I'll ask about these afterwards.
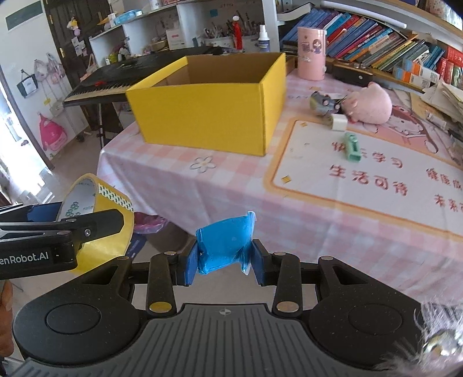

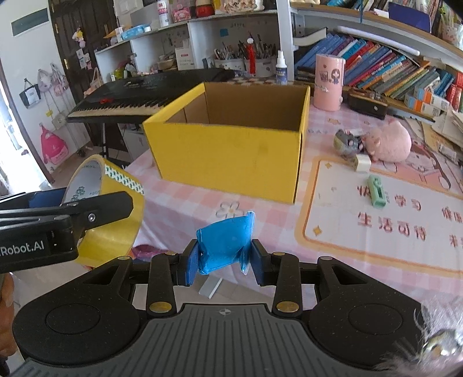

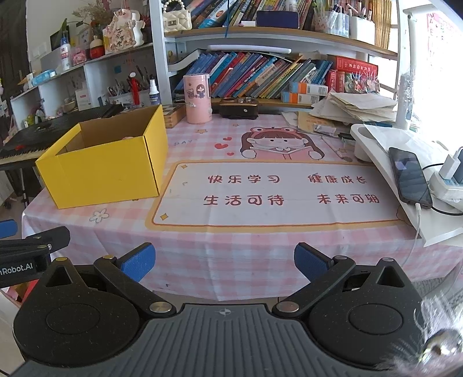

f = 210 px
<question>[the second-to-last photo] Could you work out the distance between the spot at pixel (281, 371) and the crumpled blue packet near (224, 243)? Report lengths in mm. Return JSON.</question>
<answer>{"estimate_mm": 97}</answer>
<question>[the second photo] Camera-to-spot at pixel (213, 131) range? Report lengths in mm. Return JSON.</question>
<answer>{"estimate_mm": 268}</answer>
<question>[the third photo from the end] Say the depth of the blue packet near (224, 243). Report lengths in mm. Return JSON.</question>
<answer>{"estimate_mm": 130}</answer>
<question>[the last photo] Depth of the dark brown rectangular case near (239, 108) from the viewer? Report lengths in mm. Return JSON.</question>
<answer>{"estimate_mm": 679}</answer>
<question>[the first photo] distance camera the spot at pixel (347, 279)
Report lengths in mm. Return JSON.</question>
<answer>{"estimate_mm": 73}</answer>
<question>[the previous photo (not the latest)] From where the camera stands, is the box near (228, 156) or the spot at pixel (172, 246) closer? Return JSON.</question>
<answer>{"estimate": "box near (228, 156)"}</answer>
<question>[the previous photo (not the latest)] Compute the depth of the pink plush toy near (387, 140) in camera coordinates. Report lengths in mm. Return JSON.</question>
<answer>{"estimate_mm": 320}</answer>
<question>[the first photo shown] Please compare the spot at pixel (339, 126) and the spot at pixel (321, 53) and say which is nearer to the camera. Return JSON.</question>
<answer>{"estimate": "spot at pixel (339, 126)"}</answer>
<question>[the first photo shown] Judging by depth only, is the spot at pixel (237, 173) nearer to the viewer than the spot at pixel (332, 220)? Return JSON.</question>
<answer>{"estimate": false}</answer>
